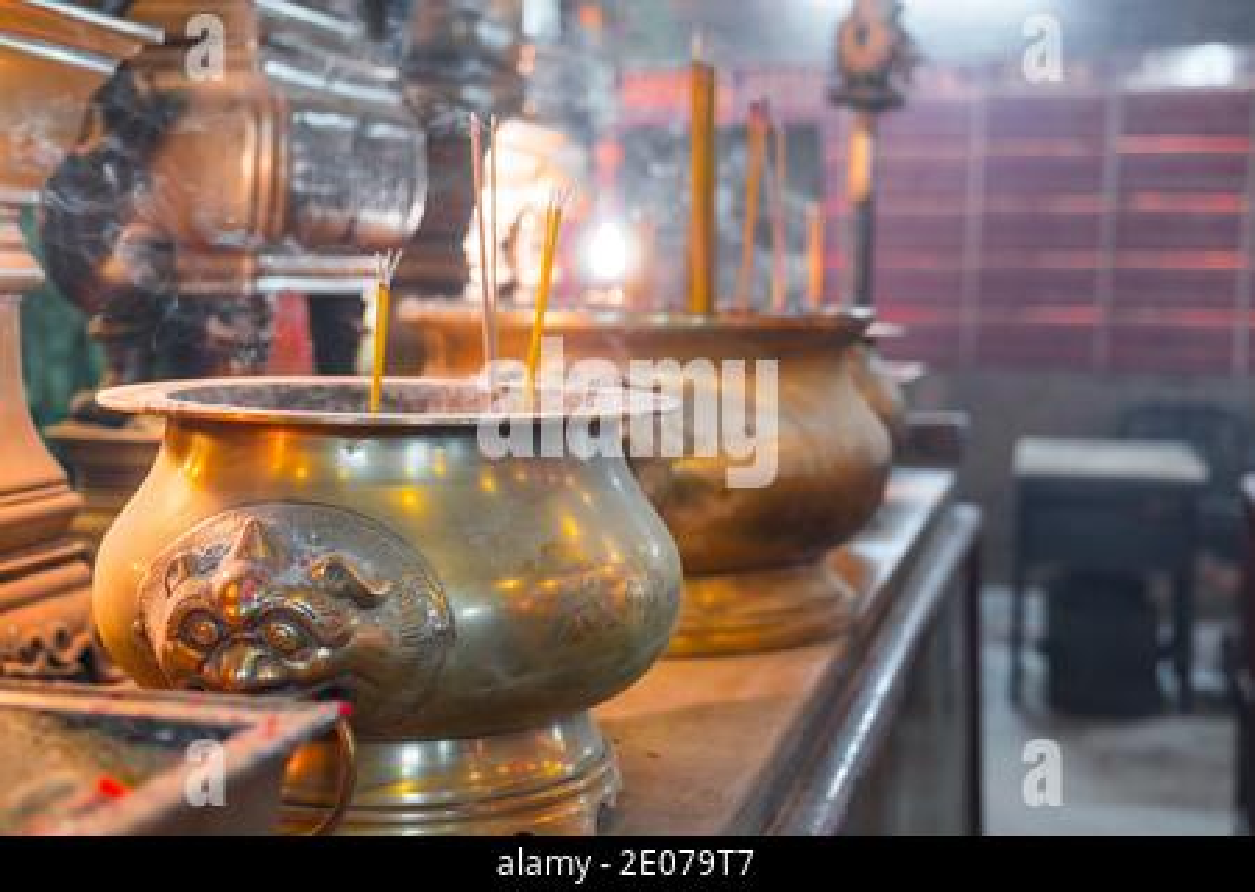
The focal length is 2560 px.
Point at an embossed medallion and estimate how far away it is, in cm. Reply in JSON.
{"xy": [299, 609], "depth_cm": 172.7}
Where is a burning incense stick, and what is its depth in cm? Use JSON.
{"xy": [701, 182], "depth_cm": 257.8}
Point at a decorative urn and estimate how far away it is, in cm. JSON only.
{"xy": [397, 586], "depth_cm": 175.6}
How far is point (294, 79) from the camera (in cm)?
250.5
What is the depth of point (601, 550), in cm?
185.0
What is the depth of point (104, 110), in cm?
241.6
